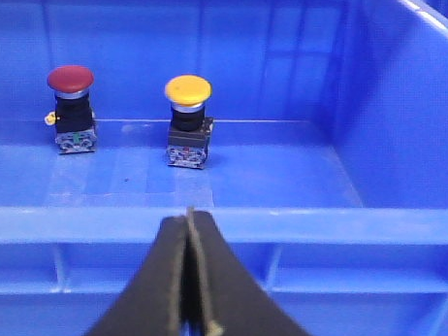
[request] If you removed whichever of the yellow button seen at (x=186, y=90) or the red-capped button seen at (x=68, y=79) is further left in the image, which would remain?
[reply] the yellow button
[request] If you stuck a marker halfway between the red-capped button seen at (x=68, y=79) and the yellow button seen at (x=186, y=90), which side of the marker would the yellow button seen at (x=186, y=90) be on, left or right?
[reply] right
